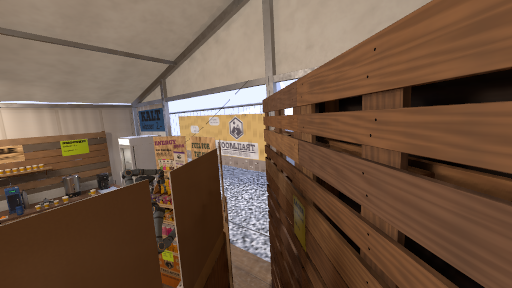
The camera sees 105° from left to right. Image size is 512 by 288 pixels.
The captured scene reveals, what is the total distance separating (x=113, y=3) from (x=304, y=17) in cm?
214.4

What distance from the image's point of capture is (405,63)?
41.6 cm

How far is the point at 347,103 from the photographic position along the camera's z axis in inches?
40.24

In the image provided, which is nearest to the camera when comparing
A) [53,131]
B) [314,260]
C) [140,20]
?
[314,260]

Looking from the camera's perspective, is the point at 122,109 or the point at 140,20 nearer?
the point at 140,20

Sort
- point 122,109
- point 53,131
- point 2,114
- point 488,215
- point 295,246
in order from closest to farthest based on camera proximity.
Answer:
point 488,215
point 295,246
point 2,114
point 53,131
point 122,109

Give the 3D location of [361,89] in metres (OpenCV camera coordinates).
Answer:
(0.295, -0.152, 0.560)

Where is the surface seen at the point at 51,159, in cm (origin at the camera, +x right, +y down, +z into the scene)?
(-393.6, 29.8, 385.2)

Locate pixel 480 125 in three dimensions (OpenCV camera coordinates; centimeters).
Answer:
(33.5, -2.8, 29.8)

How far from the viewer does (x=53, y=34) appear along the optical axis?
2427 mm

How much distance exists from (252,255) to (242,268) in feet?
1.007

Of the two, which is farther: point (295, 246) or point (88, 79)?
point (88, 79)

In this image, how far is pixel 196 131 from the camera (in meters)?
4.240

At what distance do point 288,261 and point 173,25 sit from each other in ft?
10.521

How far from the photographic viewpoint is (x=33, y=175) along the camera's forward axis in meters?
3.676

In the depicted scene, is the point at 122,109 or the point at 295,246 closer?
the point at 295,246

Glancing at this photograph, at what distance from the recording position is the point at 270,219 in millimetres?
2307

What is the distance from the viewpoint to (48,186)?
3.834m

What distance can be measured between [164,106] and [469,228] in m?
4.426

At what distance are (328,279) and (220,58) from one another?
3.002 meters

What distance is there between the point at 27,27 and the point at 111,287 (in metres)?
3.224

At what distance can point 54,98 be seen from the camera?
150.75 inches

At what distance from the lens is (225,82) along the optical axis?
3.045 meters
